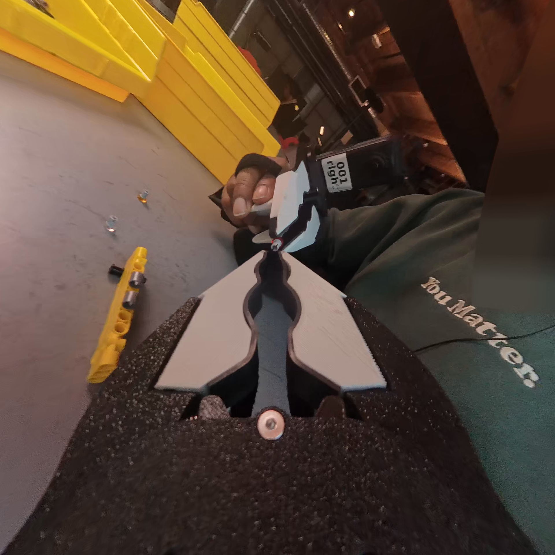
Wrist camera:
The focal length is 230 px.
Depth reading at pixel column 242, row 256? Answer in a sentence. Along the camera's viewing axis, pixel column 242, row 256 is 29.7 cm out.
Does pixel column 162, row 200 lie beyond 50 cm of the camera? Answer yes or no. No
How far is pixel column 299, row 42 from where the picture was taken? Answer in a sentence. The camera sees pixel column 299, row 42 at a depth of 445.6 cm.
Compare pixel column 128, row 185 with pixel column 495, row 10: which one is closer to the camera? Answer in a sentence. Looking at pixel column 128, row 185 and pixel column 495, row 10, what sits nearer the lens is pixel column 128, row 185.
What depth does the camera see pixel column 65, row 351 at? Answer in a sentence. The camera is separated from pixel column 65, row 351 by 12.2 cm.
